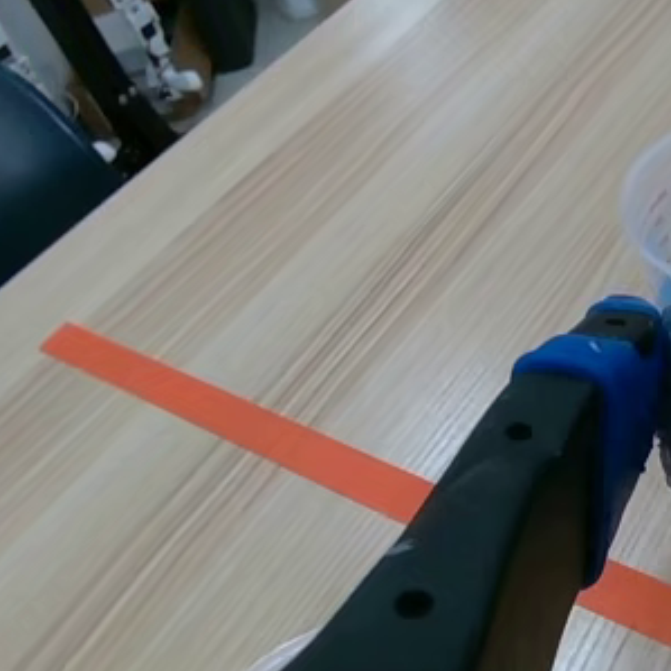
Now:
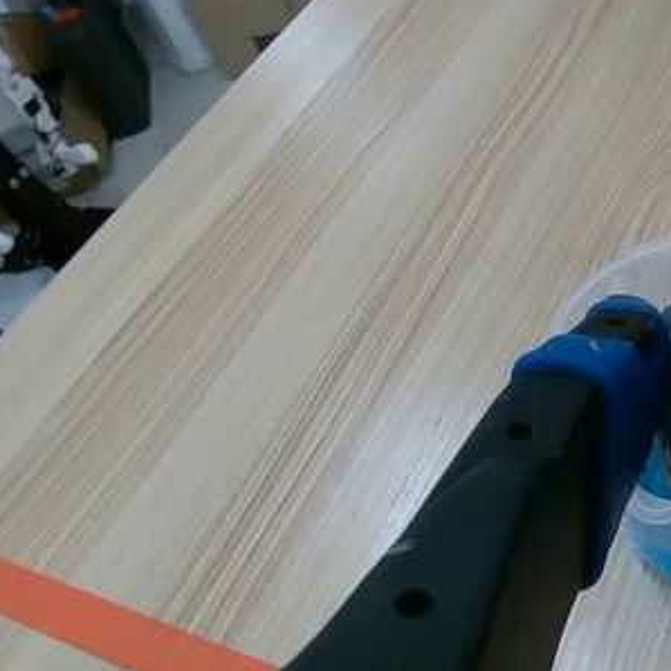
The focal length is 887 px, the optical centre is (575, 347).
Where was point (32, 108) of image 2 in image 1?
[148, 32]
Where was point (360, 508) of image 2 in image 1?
[438, 336]
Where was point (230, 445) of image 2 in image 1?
[329, 278]
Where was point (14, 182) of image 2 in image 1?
[123, 99]
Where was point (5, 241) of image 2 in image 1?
[109, 151]
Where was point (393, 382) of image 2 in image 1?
[478, 242]
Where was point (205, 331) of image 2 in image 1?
[316, 188]
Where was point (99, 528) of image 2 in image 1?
[210, 331]
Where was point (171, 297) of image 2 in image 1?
[288, 159]
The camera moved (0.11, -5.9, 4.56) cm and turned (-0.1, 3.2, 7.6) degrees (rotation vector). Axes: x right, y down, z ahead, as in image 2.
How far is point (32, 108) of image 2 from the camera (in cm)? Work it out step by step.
Same point in image 1: (148, 32)
Lens distortion: too large to triangulate
Depth by eye ≈ 177.2 cm
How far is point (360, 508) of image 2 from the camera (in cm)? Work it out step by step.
Same point in image 1: (438, 336)
Lens distortion: small
Corrected for the turn = (438, 336) rotated by (0.1, -3.2, -7.6) degrees = (387, 356)
Shift in y = 356 - 508 = -152 px
Pixels from centre = 356 - 347 = 9 px
Depth = (focal length × move down - pixels from centre × move ahead) / shift = (887 × (-5.9) - 9 × 4.56) / (-152) = (-5233.3 - 41.04) / (-152) = -5274.34 / (-152) = 34.7 cm
